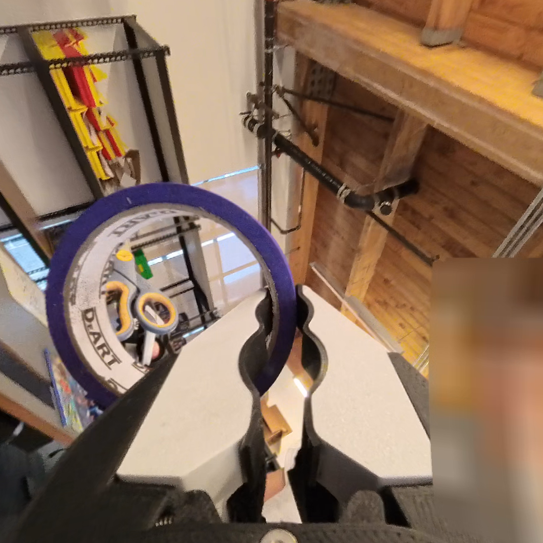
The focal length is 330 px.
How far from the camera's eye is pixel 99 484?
0.195ft

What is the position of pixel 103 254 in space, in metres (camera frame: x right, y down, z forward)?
(-0.068, -0.005, 0.141)

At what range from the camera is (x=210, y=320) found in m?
4.459

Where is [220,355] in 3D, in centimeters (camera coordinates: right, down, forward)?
(-1.4, 2.5, 9.3)

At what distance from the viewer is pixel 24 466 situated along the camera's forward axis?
6.875 feet

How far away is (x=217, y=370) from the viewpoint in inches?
3.43

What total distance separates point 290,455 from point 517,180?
3.986 m

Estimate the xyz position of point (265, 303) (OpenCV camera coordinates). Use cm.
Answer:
(-0.2, 1.3, 12.0)

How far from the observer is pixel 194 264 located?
3.894m

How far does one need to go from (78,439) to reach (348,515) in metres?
0.058

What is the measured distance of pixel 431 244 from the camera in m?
2.953

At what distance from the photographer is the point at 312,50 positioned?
105.80 inches

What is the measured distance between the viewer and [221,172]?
359.9cm

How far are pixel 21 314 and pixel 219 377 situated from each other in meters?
1.275

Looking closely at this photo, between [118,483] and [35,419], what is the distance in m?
1.007

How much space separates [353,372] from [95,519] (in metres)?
0.063

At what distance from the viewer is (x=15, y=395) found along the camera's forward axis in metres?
0.769
